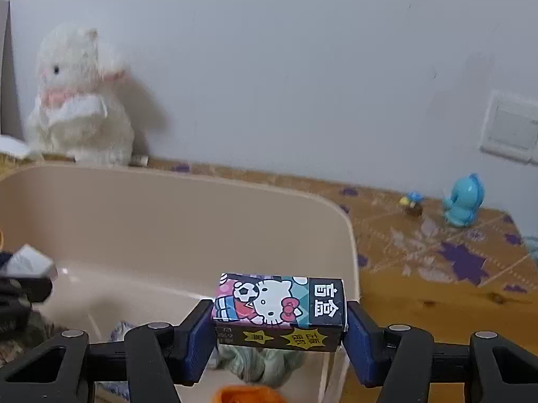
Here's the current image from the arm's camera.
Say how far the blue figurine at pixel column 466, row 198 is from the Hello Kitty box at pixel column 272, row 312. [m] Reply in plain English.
As the crow flies, the blue figurine at pixel column 466, row 198 to the Hello Kitty box at pixel column 272, row 312 is 0.416 m.
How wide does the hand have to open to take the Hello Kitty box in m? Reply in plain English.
The width of the Hello Kitty box is 0.025 m.
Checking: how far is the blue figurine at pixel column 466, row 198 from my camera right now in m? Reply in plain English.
The z-distance from the camera to the blue figurine at pixel column 466, row 198 is 0.465 m.
